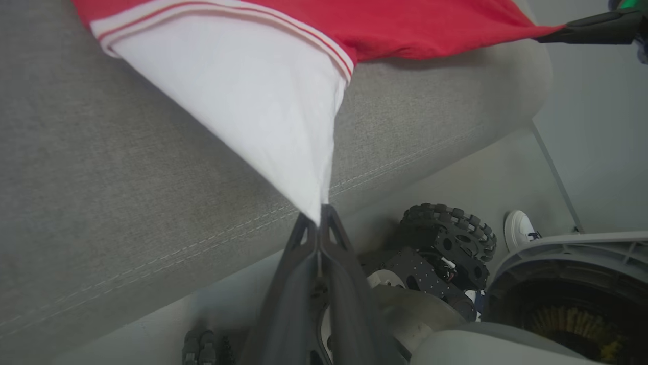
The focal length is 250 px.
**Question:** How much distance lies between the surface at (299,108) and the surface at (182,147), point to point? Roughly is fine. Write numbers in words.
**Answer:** Seven centimetres.

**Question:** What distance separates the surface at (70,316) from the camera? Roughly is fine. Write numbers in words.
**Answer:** Twelve centimetres.

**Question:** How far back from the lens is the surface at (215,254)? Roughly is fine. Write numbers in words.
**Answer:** Sixteen centimetres.

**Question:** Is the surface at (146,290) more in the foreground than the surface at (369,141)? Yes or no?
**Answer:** Yes.

